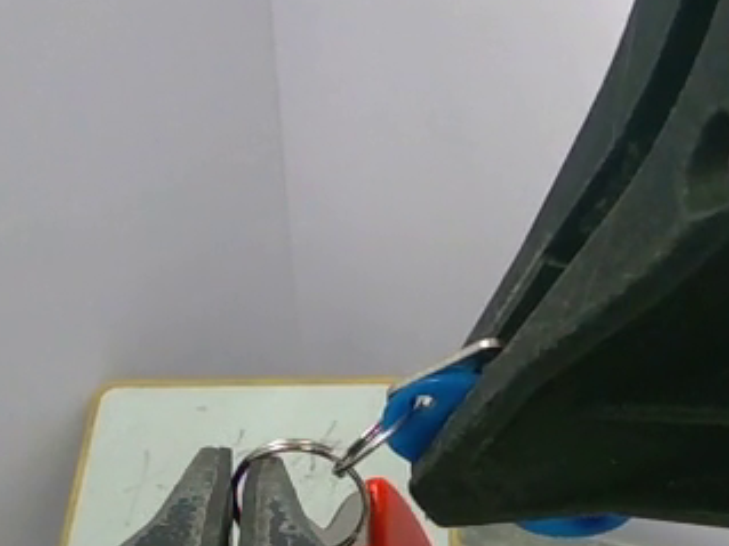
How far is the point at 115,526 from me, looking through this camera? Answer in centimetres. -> 65.6 centimetres.
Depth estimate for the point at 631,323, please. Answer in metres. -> 0.102 metres.
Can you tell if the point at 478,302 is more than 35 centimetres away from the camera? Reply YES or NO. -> YES.
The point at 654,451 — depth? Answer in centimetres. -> 12.1 centimetres.
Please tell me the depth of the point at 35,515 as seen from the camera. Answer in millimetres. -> 686 millimetres.
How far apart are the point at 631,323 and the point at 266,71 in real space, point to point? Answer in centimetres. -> 78.8 centimetres.
